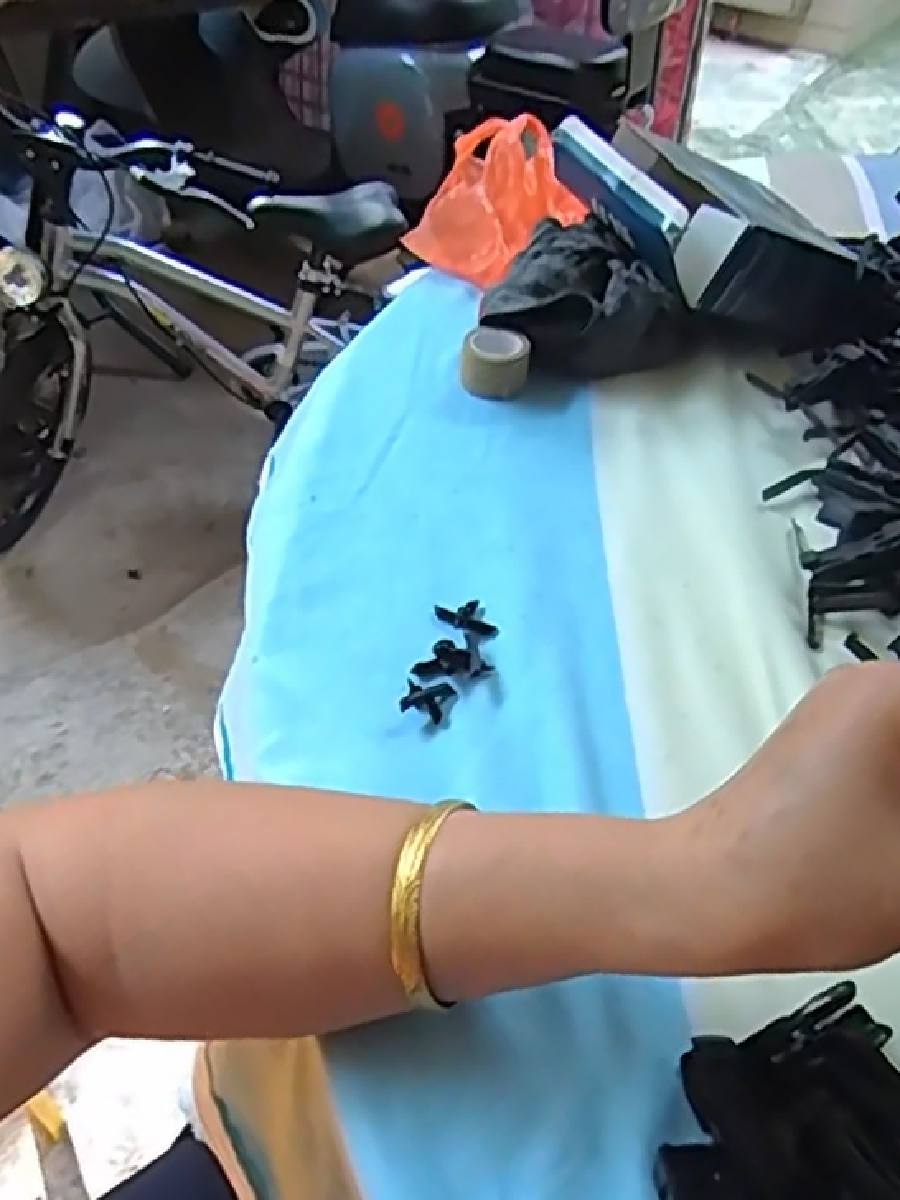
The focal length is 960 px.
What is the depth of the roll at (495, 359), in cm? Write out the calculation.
Endpoints: (494, 328), (494, 400)
True size ≈ 3.9 cm
Apparent size = 400 - 328 = 72 px
Depth = focal length · true size / apparent size = 960 · 3.9 / 72 = 52.0 cm
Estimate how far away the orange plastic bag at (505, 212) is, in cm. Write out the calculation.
Endpoints: (402, 244), (549, 135)
True size ≈ 12.3 cm
Apparent size = √((549 - 402)² + (244 - 135)²) = 183 px
Depth = focal length · true size / apparent size = 960 · 12.3 / 183 = 64.5 cm
